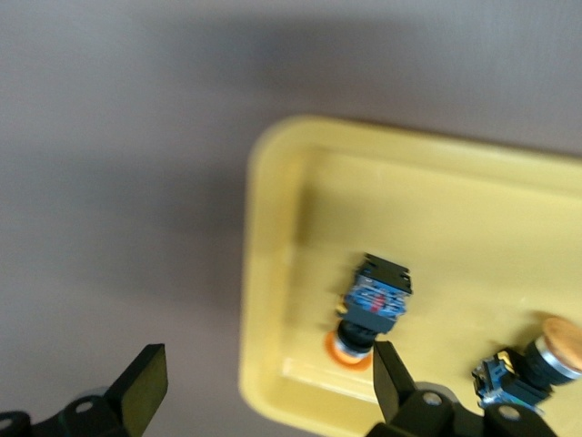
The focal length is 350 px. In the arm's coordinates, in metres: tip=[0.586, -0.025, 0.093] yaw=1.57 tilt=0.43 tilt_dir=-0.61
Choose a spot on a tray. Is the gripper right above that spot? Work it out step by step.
Tray: pixel (255, 273)
Spot straight below the gripper: (312, 240)
Gap right in the image ≈ -0.035 m
Gap up in the image ≈ -0.016 m
Image right, in the arm's axes = (cos(yaw), sin(yaw)) = (cos(1.57), sin(1.57)) = (0.001, 1.000)
Image up, in the arm's axes = (-sin(yaw), cos(yaw)) = (-1.000, 0.001)
Move = gap right × image right + gap up × image up = -0.035 × (0.001, 1.000) + (-0.016) × (-1.000, 0.001) = (0.016, -0.035) m
New position = tip + move = (0.586, -0.025) + (0.016, -0.035) = (0.602, -0.060) m
Distance to move = √(0.016² + (-0.035)²) = 0.038 m
Lined up (within 0.02 m)? 0.038 ≥ 0.02, so no
